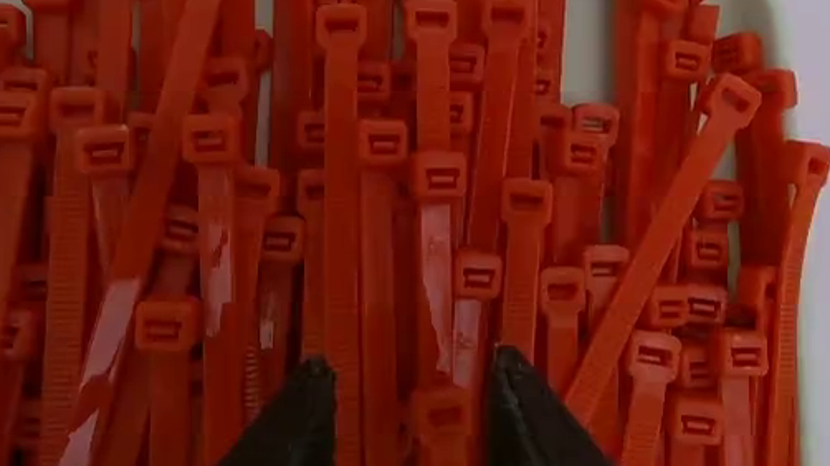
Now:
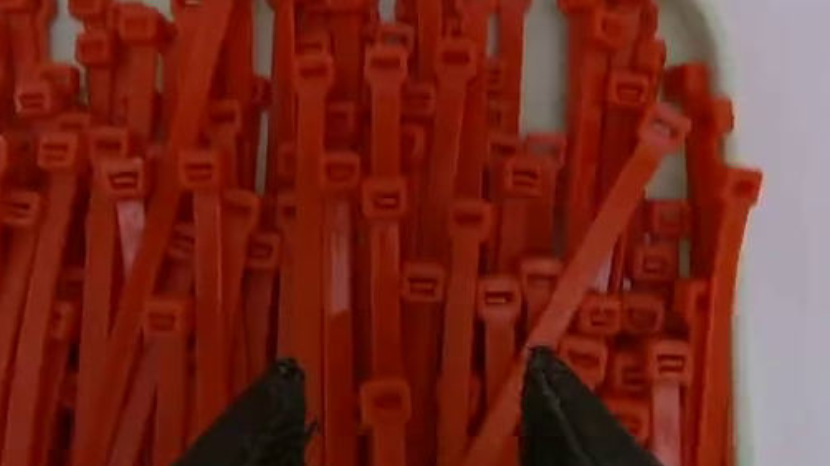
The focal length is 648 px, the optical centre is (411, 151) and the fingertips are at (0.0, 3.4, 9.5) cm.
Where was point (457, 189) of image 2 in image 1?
[509, 166]
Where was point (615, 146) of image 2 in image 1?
[670, 121]
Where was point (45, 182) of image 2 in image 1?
out of view
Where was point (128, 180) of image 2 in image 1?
[110, 153]
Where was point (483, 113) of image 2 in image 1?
[533, 80]
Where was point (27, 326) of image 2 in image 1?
out of view
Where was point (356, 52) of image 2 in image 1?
[383, 5]
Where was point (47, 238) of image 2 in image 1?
out of view
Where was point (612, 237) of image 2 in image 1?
[681, 219]
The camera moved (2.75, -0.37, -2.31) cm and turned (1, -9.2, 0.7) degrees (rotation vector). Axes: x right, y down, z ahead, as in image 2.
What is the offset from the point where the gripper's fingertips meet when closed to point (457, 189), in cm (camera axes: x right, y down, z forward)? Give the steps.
Match in image 1: (509, 166)
Lens distortion: small
Corrected for the turn = (509, 166) rotated by (-1, 9.2, -0.7) degrees = (619, 176)
Shift in x = 619 - 457 = 162 px
Pixels from centre = 619 - 411 = 208 px
Depth = (focal length * move right - pixels from centre * move ahead) / shift = (648 * 2.75 - 208 * (-2.31)) / 162 = (1782 - (-480.48)) / 162 = 2262.48 / 162 = 14.0 cm
Right of the camera = (x - centre x) * depth / focal length = (457 - 411) * 14.0 / 648 = 1.0 cm
Down from the camera = (y - centre y) * depth / focal length = (189 - 151) * 14.0 / 648 = 0.8 cm
Offset = (right, down, depth) - fingertips = (1.0, 0.8, 14.0) - (0.0, 3.4, 9.5) = (1.0, -2.6, 4.5) cm
Between the fingers? no
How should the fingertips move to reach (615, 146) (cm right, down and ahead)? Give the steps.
Match in image 1: (670, 121)
Lens distortion: small
Corrected for the turn = (670, 121) rotated by (-1, 9.2, -0.7) degrees = (800, 126)
Shift in x = 800 - 615 = 185 px
Pixels from centre = 800 - 411 = 389 px
Depth = (focal length * move right - pixels from centre * move ahead) / shift = (648 * 2.75 - 389 * (-2.31)) / 185 = (1782 - (-898.59)) / 185 = 2680.59 / 185 = 14.5 cm
Right of the camera = (x - centre x) * depth / focal length = (615 - 411) * 14.5 / 648 = 4.6 cm
Down from the camera = (y - centre y) * depth / focal length = (146 - 151) * 14.5 / 648 = -0.1 cm
Offset = (right, down, depth) - fingertips = (4.6, -0.1, 14.5) - (0.0, 3.4, 9.5) = (4.6, -3.5, 5.0) cm
Between the fingers? no
